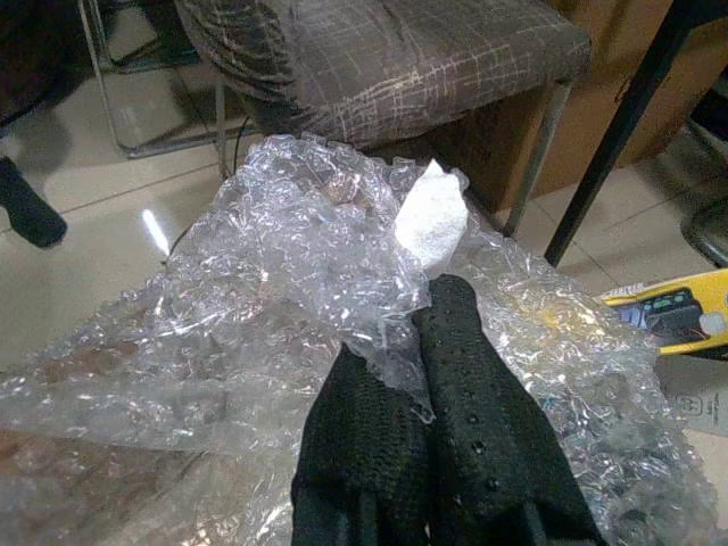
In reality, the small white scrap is 1.3 centimetres wide.
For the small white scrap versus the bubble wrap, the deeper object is the bubble wrap.
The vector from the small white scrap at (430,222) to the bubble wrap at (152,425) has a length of 8.0 centimetres.
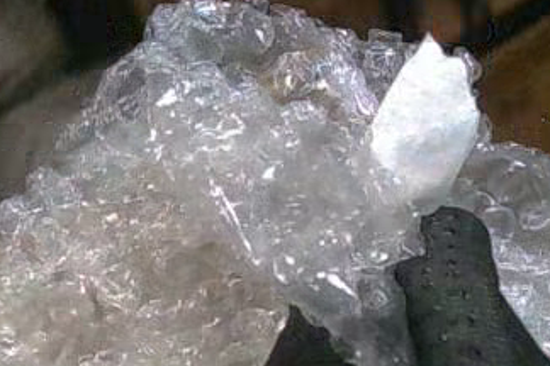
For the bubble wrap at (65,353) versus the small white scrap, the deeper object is the bubble wrap.
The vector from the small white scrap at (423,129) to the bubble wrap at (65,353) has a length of 6.5 centimetres.
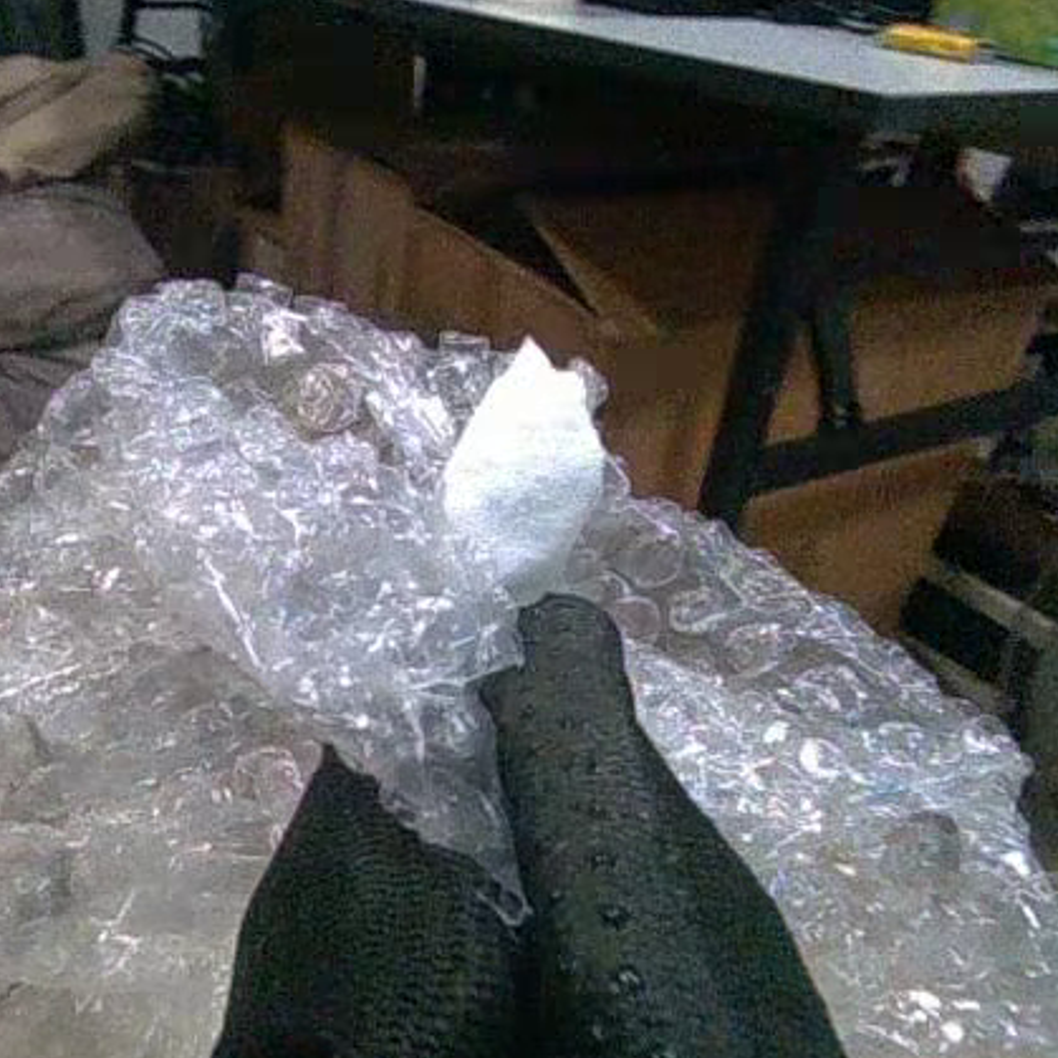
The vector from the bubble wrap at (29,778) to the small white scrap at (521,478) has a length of 5.9 centimetres.
